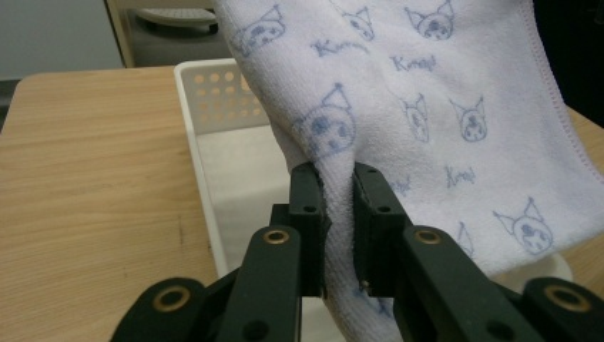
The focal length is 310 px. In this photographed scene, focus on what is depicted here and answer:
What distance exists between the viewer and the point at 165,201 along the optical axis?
0.285 m

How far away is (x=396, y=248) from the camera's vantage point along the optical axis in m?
0.077

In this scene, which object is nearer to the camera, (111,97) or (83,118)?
(83,118)

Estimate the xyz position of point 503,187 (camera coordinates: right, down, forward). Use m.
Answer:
(0.105, 0.008, 0.160)

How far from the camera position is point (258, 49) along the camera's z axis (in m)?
0.103

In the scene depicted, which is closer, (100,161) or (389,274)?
(389,274)

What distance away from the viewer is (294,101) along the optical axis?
0.100 m

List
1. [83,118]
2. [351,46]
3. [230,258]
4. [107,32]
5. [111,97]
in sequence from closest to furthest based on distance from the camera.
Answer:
[351,46], [230,258], [83,118], [111,97], [107,32]

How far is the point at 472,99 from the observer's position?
0.166 m

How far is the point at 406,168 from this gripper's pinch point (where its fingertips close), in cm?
4.2

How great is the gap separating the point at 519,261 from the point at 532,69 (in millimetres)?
111

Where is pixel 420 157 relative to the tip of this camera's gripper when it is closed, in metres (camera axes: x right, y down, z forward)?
(0.044, -0.014, 0.026)

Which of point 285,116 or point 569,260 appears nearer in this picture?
point 285,116

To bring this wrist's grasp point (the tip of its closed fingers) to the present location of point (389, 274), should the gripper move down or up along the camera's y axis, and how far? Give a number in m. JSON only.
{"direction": "down", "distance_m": 0.020}

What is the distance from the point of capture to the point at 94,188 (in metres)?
0.284

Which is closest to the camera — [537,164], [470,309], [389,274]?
[470,309]

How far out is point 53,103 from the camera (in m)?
0.354

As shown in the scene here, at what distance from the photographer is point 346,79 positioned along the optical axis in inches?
4.46

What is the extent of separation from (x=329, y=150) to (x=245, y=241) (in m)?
0.190

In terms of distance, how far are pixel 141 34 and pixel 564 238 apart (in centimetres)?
190.9

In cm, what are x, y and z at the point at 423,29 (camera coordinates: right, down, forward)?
(6.7, -7.9, 17.0)

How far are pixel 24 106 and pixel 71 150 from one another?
3.88 inches

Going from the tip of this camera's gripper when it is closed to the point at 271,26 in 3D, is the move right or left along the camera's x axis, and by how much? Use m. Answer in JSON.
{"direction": "left", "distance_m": 0.020}

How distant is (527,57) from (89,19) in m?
1.357

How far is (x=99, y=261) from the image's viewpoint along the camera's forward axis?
239 millimetres

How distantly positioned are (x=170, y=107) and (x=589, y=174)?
15.35 inches

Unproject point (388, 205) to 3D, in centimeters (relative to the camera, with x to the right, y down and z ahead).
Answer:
(2.2, 0.9, 8.0)
